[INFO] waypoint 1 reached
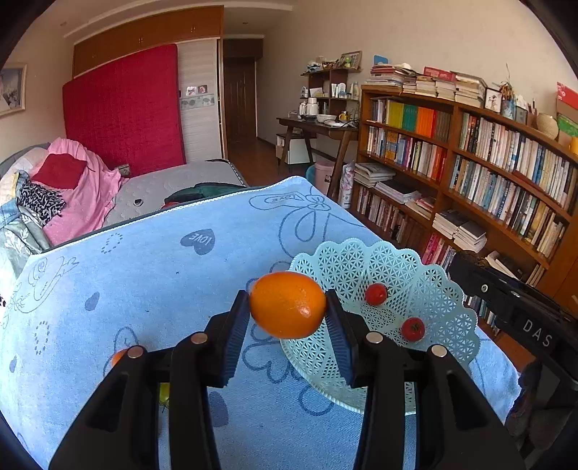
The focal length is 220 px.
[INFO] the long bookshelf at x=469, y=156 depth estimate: 82 cm.
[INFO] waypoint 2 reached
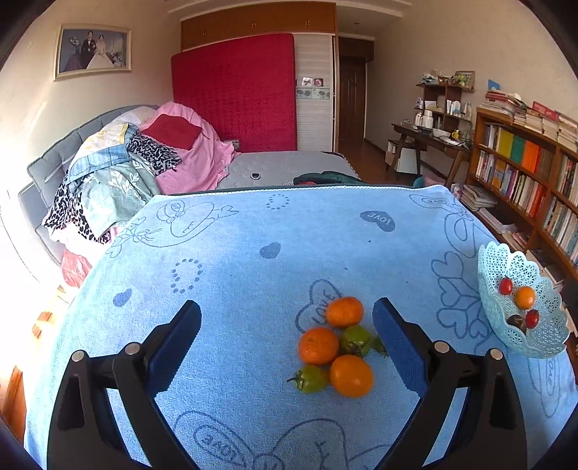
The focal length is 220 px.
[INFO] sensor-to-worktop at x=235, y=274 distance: 30 cm.
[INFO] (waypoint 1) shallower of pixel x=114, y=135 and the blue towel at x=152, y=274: The blue towel at x=152, y=274.
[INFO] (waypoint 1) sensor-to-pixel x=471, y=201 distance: 92 cm.
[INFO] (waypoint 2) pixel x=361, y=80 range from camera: 419 cm.
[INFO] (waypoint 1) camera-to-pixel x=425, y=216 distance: 123 cm.
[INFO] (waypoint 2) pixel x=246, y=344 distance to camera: 21 cm.
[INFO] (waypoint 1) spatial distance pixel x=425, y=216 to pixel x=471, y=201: 35 cm.
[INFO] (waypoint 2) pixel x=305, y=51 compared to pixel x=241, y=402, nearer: Pixel x=241, y=402.
